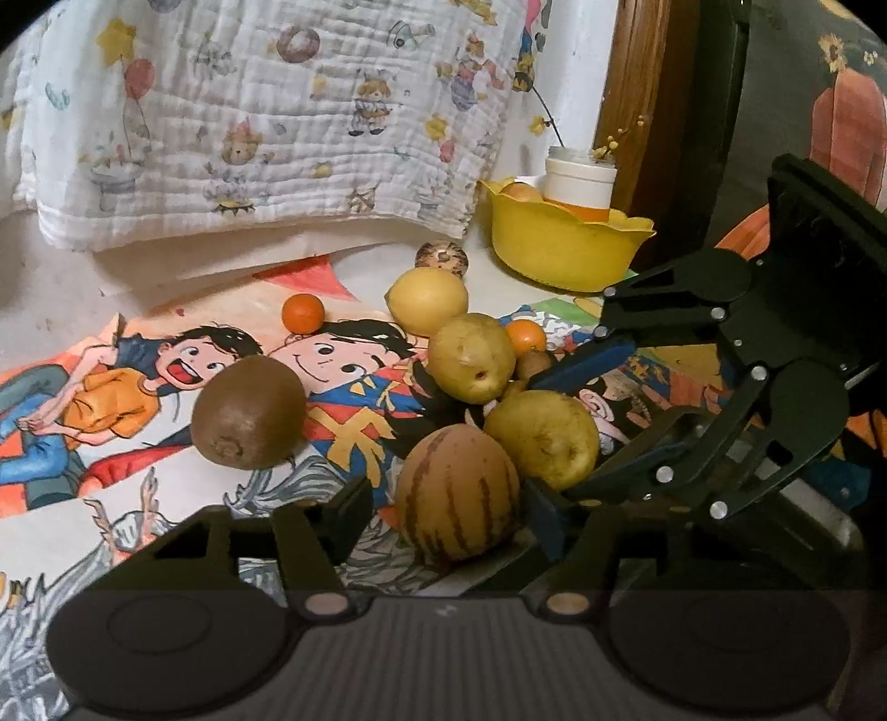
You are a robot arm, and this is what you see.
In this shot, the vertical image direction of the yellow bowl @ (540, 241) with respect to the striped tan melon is up.
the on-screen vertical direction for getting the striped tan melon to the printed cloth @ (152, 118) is up
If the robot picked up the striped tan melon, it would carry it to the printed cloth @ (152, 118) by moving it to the left in the frame.
